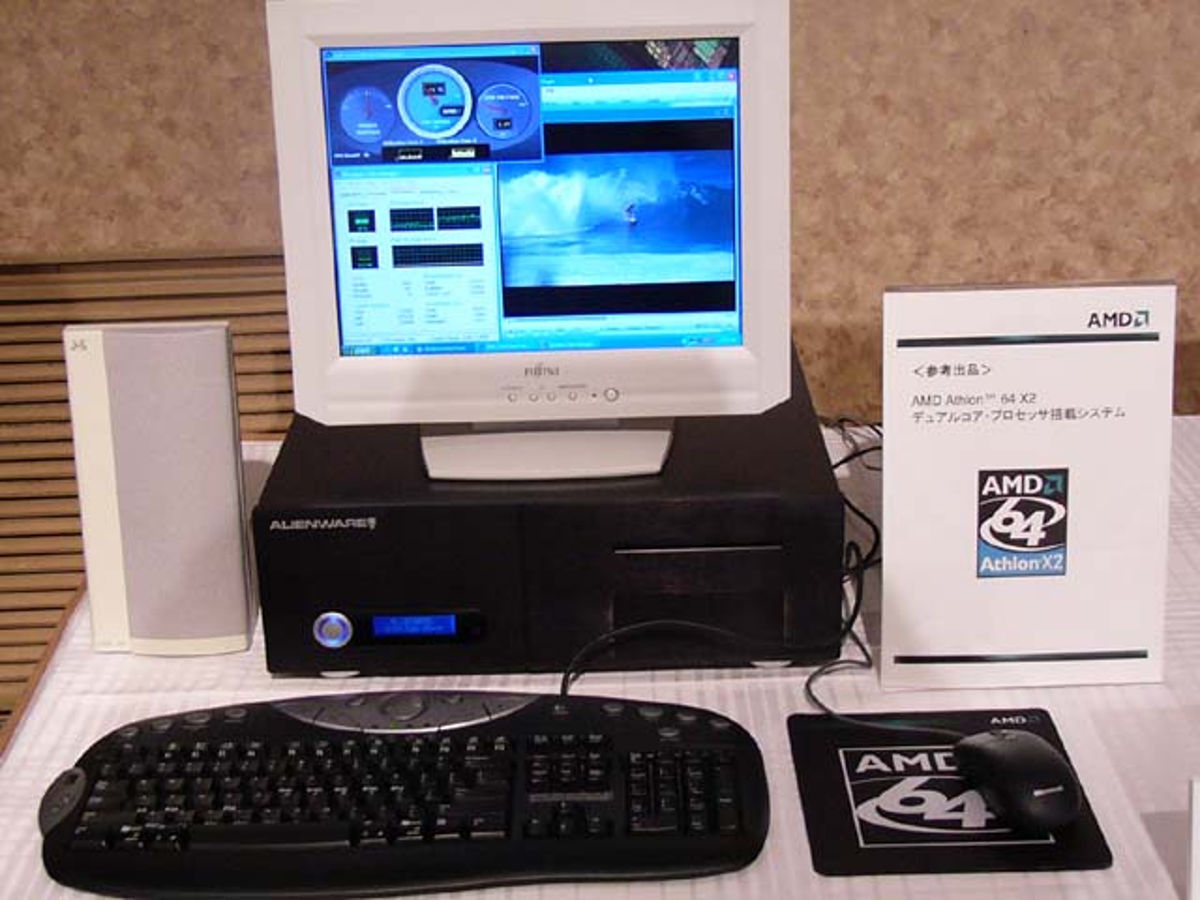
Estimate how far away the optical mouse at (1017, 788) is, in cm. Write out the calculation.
Opposite edges: (982, 732), (1064, 828)
Actual span ≈ 8.5 cm
Span in the image = √((1064 − 982)² + (828 − 732)²) = 126 px
Focal length ≈ 1700 px
Depth = focal length × actual span / span in the image = 1700 × 8.5 / 126 = 114.7 cm
